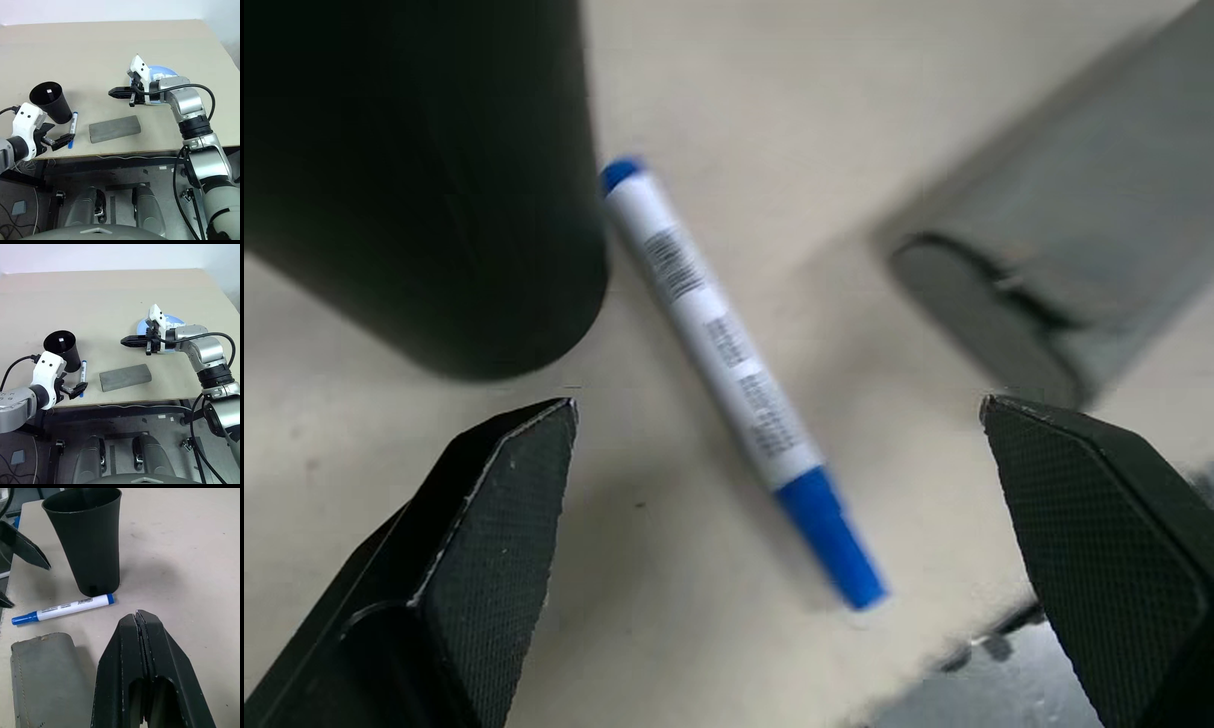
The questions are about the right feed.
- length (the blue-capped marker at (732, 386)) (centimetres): 13.4
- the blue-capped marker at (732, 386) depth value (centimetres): 14.7
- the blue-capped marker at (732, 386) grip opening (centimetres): 1.5
